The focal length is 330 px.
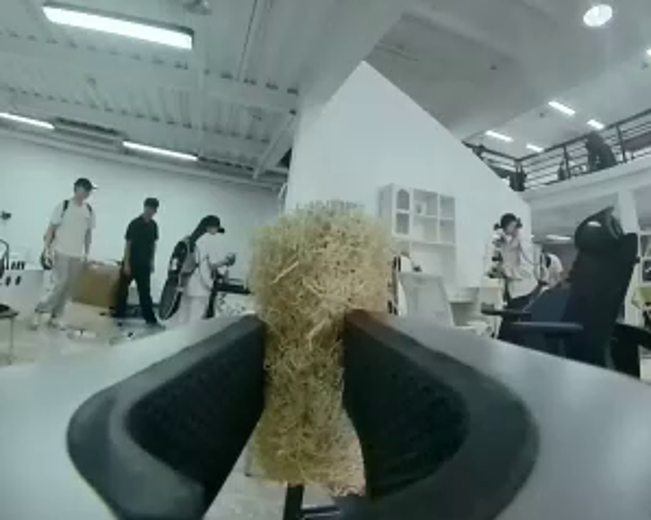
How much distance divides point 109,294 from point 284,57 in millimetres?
4485

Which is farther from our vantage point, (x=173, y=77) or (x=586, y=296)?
(x=173, y=77)

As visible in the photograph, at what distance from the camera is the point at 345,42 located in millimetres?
1840

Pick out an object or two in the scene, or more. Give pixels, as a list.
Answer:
- straw-coloured fibre scrubber (318, 307)

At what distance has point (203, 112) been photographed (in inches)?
146.31

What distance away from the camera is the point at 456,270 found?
415.6 centimetres

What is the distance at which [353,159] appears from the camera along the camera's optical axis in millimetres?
3661

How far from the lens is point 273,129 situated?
4117 millimetres

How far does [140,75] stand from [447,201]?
151.93 inches

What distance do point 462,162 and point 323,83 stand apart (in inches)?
109.79

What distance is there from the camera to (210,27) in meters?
2.041

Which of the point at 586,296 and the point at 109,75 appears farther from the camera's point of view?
the point at 109,75

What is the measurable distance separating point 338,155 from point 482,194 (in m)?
2.331

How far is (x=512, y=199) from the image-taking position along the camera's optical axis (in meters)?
4.797

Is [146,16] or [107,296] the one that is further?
[107,296]

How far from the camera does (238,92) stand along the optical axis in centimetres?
289.9

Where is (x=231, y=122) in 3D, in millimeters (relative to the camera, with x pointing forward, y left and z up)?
(4005, 1272, 1784)

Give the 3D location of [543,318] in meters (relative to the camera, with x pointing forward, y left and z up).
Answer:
(1.801, -1.239, -0.404)
